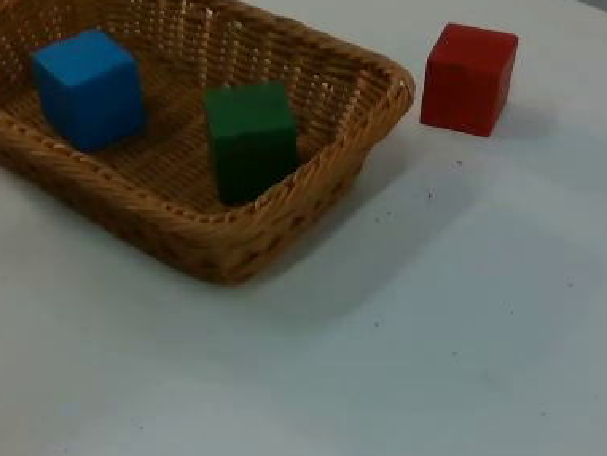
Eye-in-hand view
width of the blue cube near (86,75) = 7.0 cm
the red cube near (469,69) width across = 5.5 cm
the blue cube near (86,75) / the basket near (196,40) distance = 10.5 cm
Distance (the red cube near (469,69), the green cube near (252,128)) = 16.0 cm
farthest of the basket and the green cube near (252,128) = The basket
